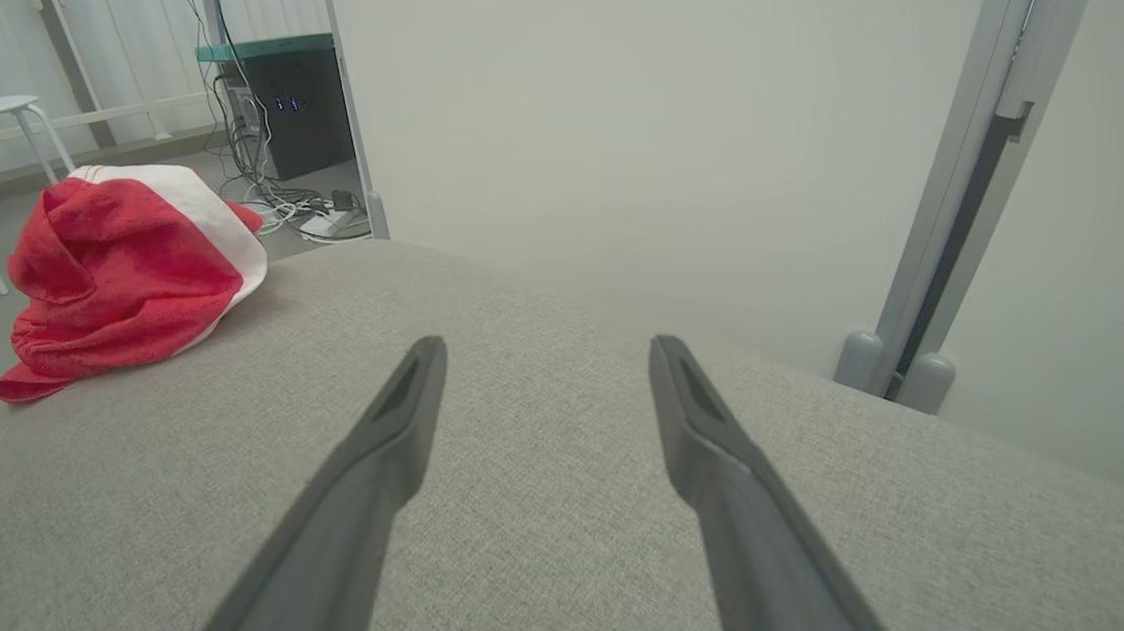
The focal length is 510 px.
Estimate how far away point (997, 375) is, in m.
0.516
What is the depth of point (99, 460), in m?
0.286
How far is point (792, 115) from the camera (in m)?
0.545
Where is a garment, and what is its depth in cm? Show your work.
Position in the image: (125, 274)
Endpoints: (82, 166), (144, 364)
Span in pixels = √((144 - 82)² + (364 - 166)²) = 207 px
True span ≈ 14.9 cm
Distance from the camera = focal length · true span / span in pixels = 510 · 14.9 / 207 = 36.7 cm
